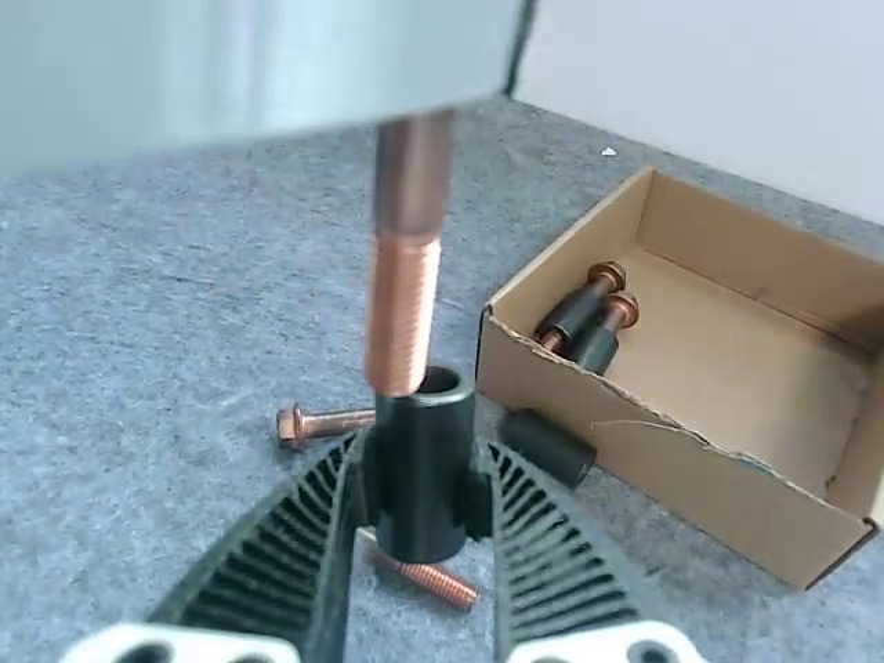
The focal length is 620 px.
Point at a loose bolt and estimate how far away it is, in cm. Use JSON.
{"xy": [322, 421], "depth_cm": 25.8}
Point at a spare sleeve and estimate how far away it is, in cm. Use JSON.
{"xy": [547, 445], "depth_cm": 25.5}
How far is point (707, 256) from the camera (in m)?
0.350
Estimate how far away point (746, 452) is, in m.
0.274
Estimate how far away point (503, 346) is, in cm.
25.7
